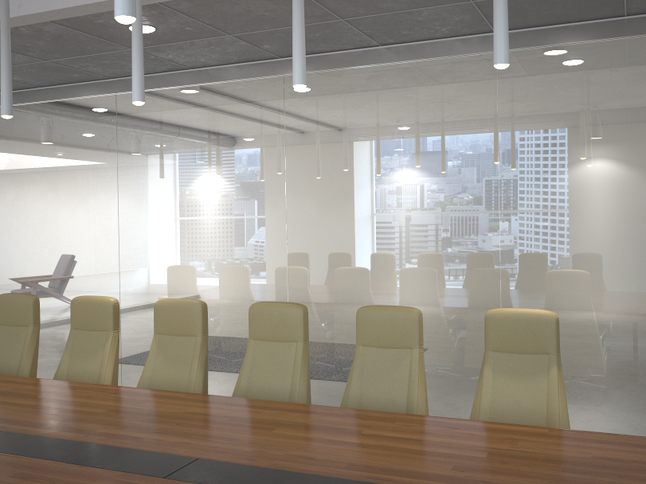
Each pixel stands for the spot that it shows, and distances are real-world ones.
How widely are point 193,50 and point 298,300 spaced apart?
2.49 m

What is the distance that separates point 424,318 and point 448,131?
164 centimetres

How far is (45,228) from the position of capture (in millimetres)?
7946

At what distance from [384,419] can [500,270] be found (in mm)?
2547

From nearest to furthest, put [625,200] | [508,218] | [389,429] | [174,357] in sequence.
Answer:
[389,429] < [174,357] < [625,200] < [508,218]

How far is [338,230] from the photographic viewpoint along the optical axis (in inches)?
256

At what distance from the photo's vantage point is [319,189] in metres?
6.58

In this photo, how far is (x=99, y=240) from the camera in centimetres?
764

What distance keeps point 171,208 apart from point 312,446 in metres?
4.38

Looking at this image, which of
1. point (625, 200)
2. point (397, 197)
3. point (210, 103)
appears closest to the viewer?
point (625, 200)

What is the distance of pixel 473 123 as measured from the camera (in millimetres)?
5977

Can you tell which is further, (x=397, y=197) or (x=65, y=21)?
(x=397, y=197)

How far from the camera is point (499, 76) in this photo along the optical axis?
5.88 m

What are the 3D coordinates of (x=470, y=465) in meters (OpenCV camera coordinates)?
(0.63, 0.96, 3.06)

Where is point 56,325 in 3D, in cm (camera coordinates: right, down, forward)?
(-298, 94, 793)

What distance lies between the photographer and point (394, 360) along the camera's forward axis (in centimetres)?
445

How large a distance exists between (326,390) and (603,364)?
95.9 inches

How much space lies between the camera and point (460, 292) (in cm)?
607

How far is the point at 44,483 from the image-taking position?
2.94 m

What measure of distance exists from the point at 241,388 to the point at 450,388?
215 centimetres

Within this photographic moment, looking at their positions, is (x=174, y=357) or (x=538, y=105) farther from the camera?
(x=538, y=105)

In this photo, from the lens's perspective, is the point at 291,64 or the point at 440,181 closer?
the point at 440,181

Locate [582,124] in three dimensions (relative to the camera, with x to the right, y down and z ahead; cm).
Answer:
(208, -94, 563)
